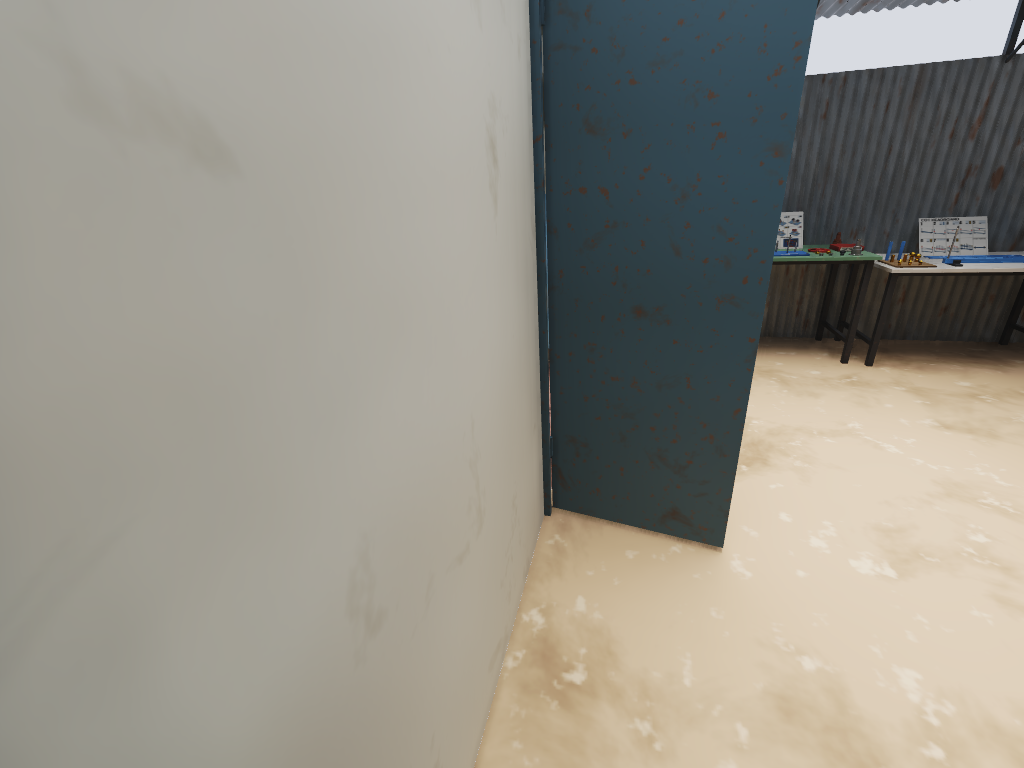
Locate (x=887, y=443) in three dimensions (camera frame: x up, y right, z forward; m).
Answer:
(-0.319, 2.014, 2.428)

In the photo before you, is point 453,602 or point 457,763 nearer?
point 453,602

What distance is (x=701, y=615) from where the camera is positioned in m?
1.537

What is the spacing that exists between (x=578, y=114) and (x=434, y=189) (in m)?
0.883

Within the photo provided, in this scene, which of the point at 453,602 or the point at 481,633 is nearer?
the point at 453,602

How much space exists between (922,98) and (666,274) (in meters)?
3.400

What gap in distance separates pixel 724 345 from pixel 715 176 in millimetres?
518

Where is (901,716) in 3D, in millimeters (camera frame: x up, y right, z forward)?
(-899, 1053, 1224)

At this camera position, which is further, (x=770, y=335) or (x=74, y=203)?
(x=770, y=335)

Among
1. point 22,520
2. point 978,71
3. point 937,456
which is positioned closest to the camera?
point 22,520

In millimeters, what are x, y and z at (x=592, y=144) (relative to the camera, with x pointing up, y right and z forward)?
(751, 252, 1419)

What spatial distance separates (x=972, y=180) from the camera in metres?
3.320

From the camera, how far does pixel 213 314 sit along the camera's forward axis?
37.1 centimetres

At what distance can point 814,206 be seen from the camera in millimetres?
3624

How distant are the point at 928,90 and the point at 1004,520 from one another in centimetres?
307.9

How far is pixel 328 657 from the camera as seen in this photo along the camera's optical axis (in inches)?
21.48

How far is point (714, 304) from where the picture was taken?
4.765 ft

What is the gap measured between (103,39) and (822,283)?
459.9cm

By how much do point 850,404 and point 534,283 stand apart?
2.459 metres

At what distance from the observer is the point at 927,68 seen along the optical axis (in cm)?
314.8

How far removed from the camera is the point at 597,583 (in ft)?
5.518

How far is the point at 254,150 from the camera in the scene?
0.402 metres

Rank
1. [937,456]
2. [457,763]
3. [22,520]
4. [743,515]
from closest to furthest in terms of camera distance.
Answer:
1. [22,520]
2. [457,763]
3. [743,515]
4. [937,456]
